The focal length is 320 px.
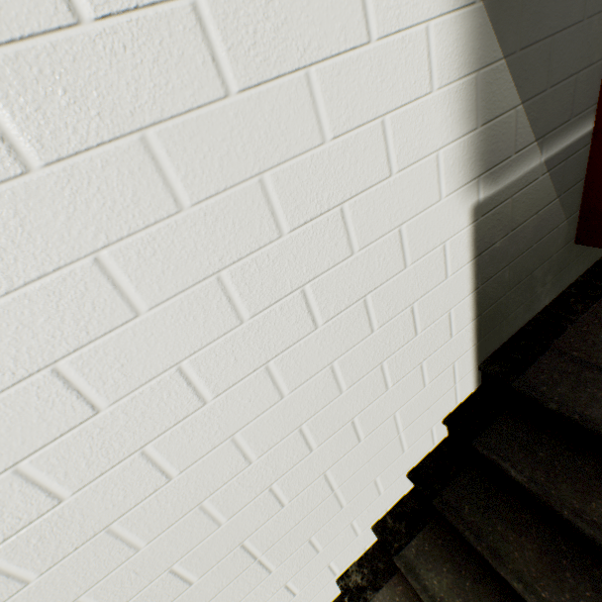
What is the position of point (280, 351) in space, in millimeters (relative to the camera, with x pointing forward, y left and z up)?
(982, 63, -157)

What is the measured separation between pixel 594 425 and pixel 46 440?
189 centimetres

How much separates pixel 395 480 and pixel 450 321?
3.00 feet

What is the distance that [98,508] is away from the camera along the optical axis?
854mm

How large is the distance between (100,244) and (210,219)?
0.23 metres

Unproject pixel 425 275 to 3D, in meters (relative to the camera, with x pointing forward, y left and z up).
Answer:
(1.21, -0.47, 0.10)

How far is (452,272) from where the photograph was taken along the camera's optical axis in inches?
50.9

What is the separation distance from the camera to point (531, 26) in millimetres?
1029

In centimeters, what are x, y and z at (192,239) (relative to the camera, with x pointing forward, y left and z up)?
(73, 25, 14)

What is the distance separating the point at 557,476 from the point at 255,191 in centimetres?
168

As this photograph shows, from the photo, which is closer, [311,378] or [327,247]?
[327,247]

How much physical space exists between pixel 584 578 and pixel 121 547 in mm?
1672

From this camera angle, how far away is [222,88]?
0.65m

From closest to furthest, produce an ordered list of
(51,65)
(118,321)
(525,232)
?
(51,65) → (118,321) → (525,232)

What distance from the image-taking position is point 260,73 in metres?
0.68

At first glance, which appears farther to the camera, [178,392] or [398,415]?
[398,415]

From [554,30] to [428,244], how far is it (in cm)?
85

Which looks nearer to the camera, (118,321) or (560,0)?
(118,321)

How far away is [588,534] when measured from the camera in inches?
47.9

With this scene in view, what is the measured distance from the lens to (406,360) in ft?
4.42

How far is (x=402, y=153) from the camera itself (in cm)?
95

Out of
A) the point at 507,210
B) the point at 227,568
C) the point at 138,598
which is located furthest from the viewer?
the point at 507,210

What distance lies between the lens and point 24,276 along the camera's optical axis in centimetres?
60
